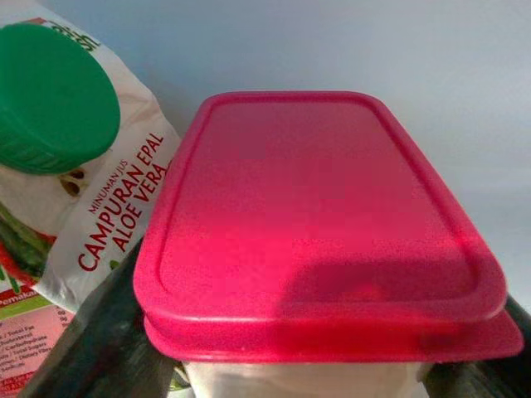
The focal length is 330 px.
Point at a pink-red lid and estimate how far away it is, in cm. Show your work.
Location: (319, 220)
Edges: (148, 227), (474, 227)
Span in pixels = 474 - 148 = 326 px
Real span ~ 6.0 cm
Depth = focal length * real span / span in pixels = 330 * 6.0 / 326 = 6.1 cm
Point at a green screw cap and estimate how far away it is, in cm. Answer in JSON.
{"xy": [54, 99], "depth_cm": 6.9}
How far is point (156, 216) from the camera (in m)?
0.064
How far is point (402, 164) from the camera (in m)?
0.073
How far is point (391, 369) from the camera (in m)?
0.061
